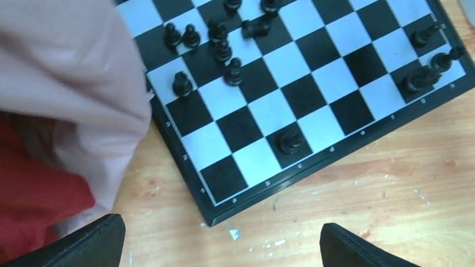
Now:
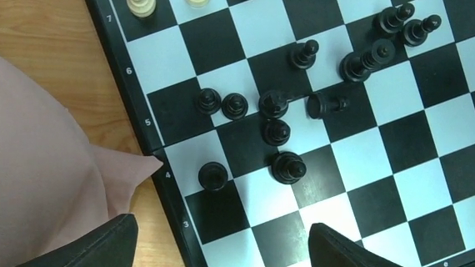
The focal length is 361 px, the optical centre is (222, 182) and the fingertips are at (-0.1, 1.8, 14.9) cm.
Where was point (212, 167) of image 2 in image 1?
[181, 79]
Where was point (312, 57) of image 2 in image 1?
out of view
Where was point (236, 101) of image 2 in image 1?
[191, 33]
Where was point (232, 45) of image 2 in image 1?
[185, 0]
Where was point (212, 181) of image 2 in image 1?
[182, 89]
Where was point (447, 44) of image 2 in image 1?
out of view
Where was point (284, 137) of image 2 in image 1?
[228, 54]
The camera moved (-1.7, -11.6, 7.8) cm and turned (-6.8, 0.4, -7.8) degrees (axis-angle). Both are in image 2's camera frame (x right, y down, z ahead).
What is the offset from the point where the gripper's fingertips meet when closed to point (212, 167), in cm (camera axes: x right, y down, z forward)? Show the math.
In image 1: (181, 79)
Lens distortion: small
With the camera's turn undone = (181, 79) rotated by (6.8, -0.4, 7.8) degrees = (195, 26)
Shift in y = 26 - 167 = -141 px
Pixels from centre = 26 - 182 = -156 px
Depth = (focal length · move down - pixels from centre · move ahead) / shift = (361 · (-11.6) - (-156) · 7.8) / (-141) = (-4187.6 - (-1216.8)) / (-141) = -2970.8 / (-141) = 21.1 cm
Right of the camera = (x - centre x) · depth / focal length = (212 - 222) · 21.1 / 361 = -0.6 cm
Down from the camera = (y - centre y) · depth / focal length = (167 - 182) · 21.1 / 361 = -0.9 cm
Offset = (right, down, depth) - fingertips = (-0.6, -0.9, 21.1) - (-0.1, 1.8, 14.9) = (-0.5, -2.7, 6.2) cm
Between the fingers? no
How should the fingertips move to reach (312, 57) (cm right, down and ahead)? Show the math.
In image 1: out of view, so can't triangulate
Depth by eye ≈ 21.0 cm
Right of the camera = (x - centre x) · depth / focal length = (312 - 222) · 21.0 / 361 = 5.2 cm
Down from the camera = (y - centre y) · depth / focal length = (57 - 182) · 21.0 / 361 = -7.3 cm
Offset = (right, down, depth) - fingertips = (5.2, -7.3, 21.0) - (-0.1, 1.8, 14.9) = (5.3, -9.1, 6.1) cm
Between the fingers? no
